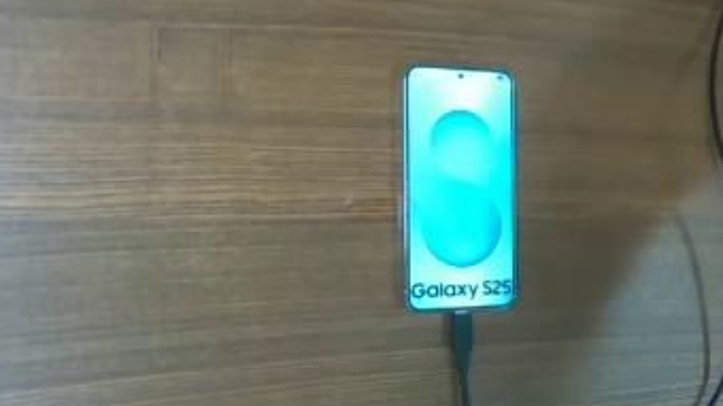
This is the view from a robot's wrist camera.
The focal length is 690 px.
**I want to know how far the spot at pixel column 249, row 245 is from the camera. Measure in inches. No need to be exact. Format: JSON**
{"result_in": 15}

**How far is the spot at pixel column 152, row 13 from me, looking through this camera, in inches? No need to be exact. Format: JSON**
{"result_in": 15}

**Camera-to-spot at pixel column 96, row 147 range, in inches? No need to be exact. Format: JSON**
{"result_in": 15}

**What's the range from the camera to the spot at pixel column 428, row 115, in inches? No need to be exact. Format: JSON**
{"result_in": 16}

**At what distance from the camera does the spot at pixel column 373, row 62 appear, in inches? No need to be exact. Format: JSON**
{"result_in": 16}

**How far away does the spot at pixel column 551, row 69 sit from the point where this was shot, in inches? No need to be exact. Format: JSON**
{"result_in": 17}

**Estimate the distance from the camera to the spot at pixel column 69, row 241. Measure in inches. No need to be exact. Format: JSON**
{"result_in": 15}

